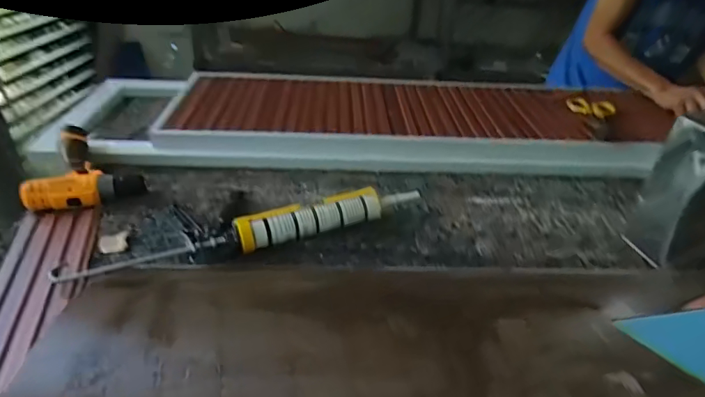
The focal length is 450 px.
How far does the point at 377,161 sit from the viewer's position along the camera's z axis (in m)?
0.957

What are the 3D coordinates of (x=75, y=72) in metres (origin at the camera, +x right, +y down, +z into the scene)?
(-1.408, -0.639, 2.313)

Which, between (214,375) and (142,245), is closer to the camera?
(214,375)

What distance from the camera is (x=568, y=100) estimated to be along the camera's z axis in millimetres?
1202

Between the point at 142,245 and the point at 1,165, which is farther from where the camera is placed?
the point at 1,165

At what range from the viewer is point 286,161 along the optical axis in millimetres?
950

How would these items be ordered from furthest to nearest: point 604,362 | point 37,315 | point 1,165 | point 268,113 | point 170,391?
point 1,165 > point 268,113 > point 37,315 > point 604,362 > point 170,391

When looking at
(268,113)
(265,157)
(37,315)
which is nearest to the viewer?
(37,315)

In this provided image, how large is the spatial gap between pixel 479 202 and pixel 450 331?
1.346ft

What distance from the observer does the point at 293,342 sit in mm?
500

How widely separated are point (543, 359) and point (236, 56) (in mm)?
1937

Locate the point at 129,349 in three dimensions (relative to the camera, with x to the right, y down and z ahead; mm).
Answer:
(-236, 160, 481)

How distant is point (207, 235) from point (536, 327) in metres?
0.480

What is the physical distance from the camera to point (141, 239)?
2.411 feet

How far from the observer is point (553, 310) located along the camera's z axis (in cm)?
56.8

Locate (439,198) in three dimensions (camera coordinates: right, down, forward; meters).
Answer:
(0.169, -0.001, 0.879)

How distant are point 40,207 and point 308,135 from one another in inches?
19.52

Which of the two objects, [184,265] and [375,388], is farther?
[184,265]

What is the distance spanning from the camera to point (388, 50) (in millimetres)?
2326

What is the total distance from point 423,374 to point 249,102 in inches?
32.03

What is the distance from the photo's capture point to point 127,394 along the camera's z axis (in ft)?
1.444

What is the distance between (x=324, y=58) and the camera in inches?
95.59

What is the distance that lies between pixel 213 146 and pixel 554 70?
1320 millimetres
